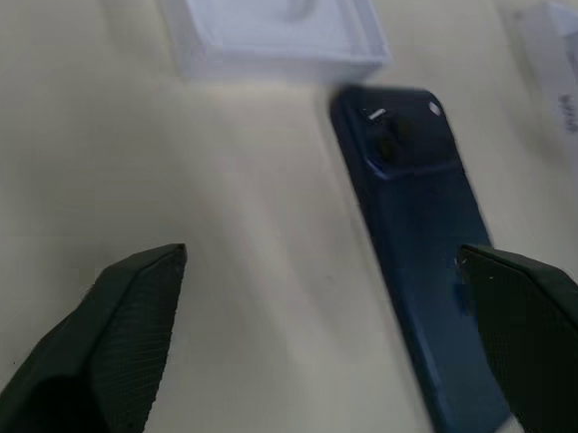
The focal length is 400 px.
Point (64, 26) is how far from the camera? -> 11.9 centimetres
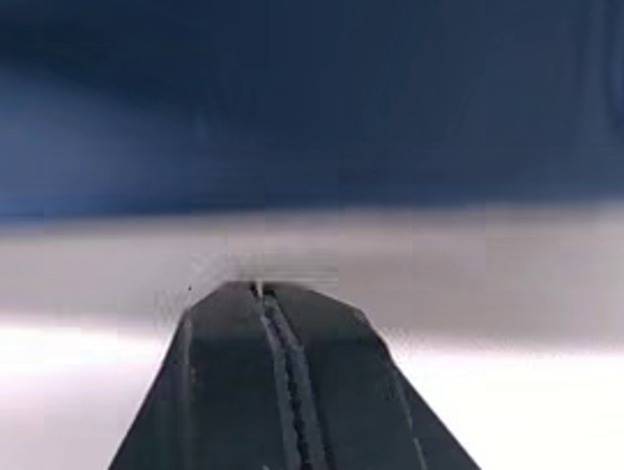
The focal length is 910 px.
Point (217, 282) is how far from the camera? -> 9.7 centimetres
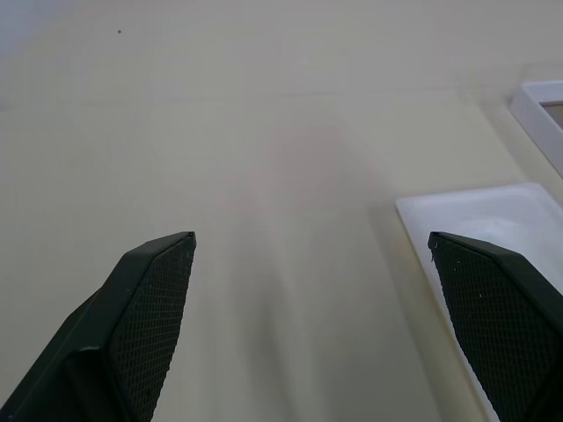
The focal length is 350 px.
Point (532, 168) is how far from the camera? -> 21.2 centimetres
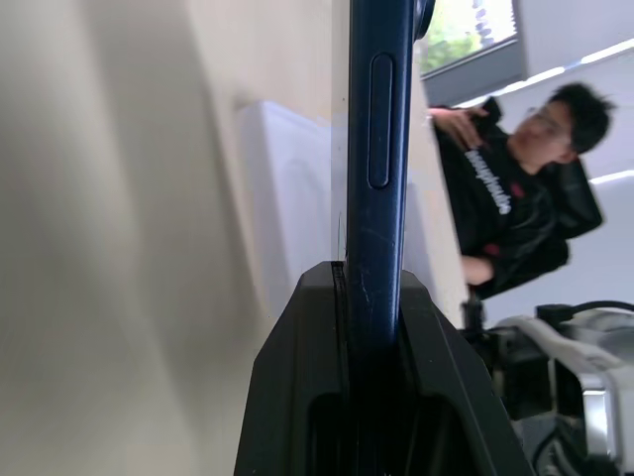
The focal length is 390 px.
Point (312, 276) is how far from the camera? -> 8.2 centimetres
